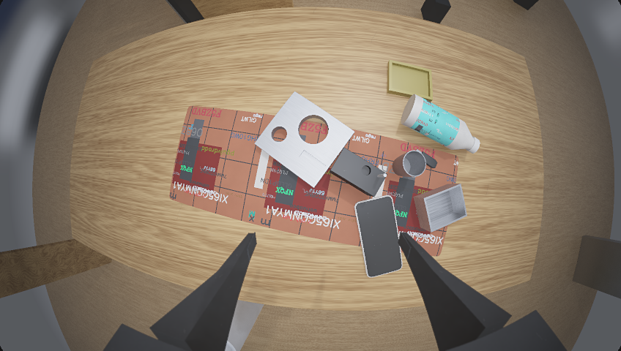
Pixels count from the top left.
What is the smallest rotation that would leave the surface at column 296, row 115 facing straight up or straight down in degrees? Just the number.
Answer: 0
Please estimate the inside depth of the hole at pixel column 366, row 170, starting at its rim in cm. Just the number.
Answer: 1.1
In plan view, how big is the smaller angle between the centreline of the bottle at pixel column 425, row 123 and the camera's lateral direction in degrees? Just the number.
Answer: 23
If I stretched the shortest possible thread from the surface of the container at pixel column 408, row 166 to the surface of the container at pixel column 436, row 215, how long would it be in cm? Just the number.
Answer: 4.0
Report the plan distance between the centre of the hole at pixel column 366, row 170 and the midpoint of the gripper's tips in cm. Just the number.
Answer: 8.4
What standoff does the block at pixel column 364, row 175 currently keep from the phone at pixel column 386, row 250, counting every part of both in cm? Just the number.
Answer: 0.7
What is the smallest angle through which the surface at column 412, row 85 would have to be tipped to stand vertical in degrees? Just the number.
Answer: 90
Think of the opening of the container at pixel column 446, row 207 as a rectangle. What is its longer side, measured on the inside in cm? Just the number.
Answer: 7.3
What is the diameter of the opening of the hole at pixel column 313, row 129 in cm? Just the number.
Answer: 5.1
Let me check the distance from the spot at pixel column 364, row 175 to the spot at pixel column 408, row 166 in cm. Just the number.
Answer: 10.7
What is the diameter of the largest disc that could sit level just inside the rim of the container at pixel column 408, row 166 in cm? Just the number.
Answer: 3.8
